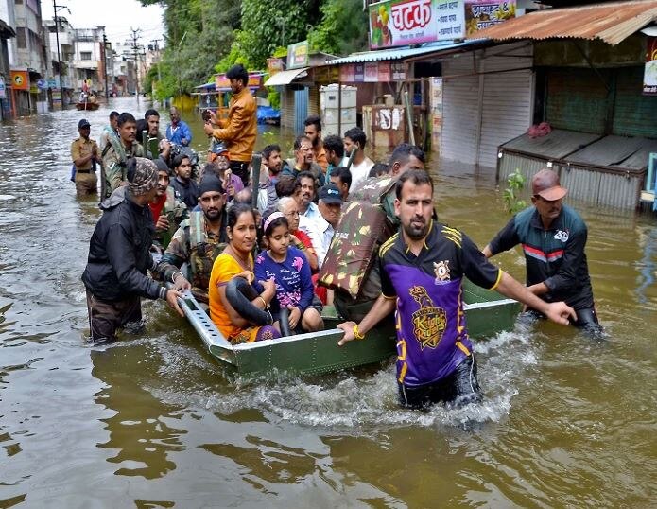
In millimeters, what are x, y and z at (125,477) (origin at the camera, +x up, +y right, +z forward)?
(-1356, -1238, 4125)

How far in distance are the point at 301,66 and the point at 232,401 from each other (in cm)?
2319

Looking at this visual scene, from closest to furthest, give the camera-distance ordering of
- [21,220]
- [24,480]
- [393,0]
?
1. [24,480]
2. [21,220]
3. [393,0]

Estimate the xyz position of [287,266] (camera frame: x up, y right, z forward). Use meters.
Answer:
(-0.09, -0.31, 5.23)

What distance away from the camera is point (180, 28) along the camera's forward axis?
5791 cm

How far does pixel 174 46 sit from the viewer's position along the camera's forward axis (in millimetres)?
57688

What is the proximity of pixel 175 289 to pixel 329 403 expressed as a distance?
153 cm

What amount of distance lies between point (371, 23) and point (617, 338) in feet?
54.6

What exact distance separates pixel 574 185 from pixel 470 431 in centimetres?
892

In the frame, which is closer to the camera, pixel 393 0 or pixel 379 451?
pixel 379 451

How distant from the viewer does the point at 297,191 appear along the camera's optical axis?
6516 mm

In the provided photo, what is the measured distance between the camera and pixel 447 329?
4.05m

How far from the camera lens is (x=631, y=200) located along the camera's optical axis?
437 inches

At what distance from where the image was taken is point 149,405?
16.6 ft

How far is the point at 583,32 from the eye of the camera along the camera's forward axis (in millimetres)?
10148

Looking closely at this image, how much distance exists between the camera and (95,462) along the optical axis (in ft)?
14.1

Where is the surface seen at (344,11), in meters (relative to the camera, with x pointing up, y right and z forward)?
(9.73, 0.64, 27.16)

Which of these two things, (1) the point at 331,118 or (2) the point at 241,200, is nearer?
(2) the point at 241,200

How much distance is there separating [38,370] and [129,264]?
144cm

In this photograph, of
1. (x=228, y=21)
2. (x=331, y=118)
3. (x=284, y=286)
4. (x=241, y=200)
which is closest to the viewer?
(x=284, y=286)

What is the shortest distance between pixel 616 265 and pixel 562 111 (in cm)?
646

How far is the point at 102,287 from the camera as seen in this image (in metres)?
5.45

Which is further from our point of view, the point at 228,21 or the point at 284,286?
the point at 228,21
